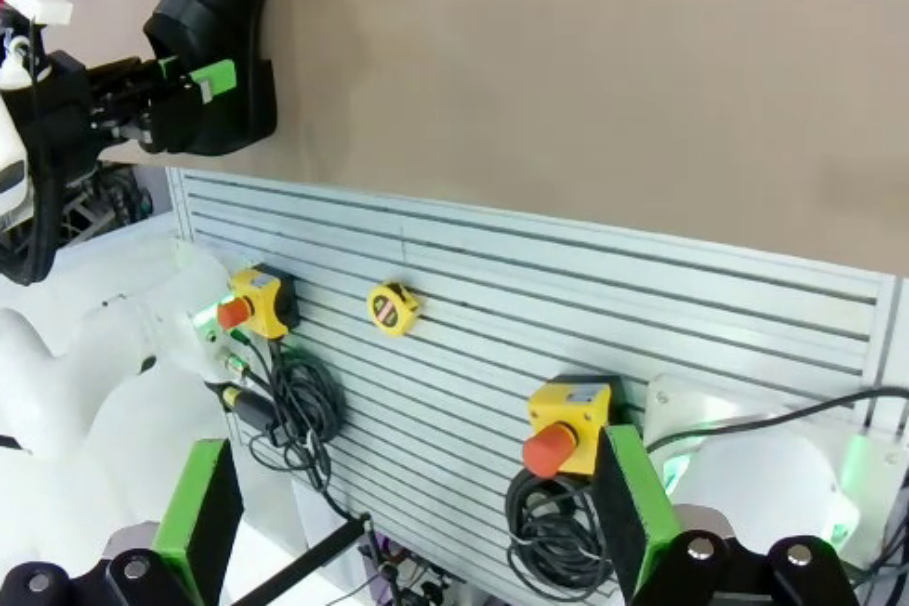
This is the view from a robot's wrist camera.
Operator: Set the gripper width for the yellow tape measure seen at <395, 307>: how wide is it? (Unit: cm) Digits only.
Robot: 5.9
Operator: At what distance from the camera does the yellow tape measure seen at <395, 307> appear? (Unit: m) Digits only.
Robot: 0.751
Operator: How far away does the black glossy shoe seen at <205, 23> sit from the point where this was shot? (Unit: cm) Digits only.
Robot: 48.6
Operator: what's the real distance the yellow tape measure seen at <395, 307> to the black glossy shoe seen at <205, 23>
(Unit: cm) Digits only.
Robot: 38.3
